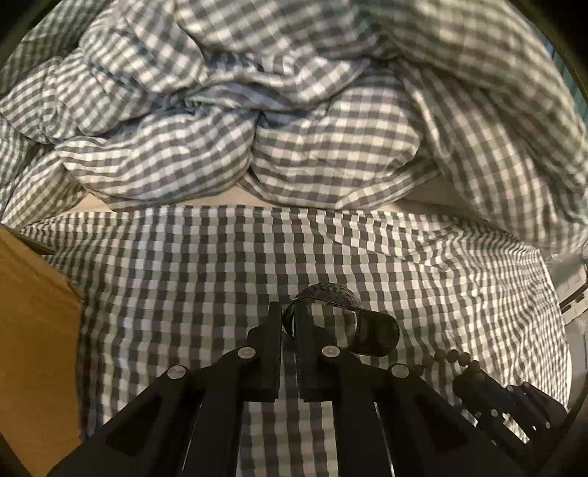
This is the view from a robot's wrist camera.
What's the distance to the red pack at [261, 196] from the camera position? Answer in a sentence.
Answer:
There isn't a red pack in this view.
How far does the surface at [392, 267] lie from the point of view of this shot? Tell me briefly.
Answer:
Depth: 221 mm.
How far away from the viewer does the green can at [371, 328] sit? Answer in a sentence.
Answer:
This photo doesn't show any green can.
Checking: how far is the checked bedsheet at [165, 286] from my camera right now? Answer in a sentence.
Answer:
I'd say 186 mm.
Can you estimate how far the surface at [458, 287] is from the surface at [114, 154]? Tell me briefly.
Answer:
Looks like 434 mm.
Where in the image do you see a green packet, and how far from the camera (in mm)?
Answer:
No green packet in view, so I can't say.
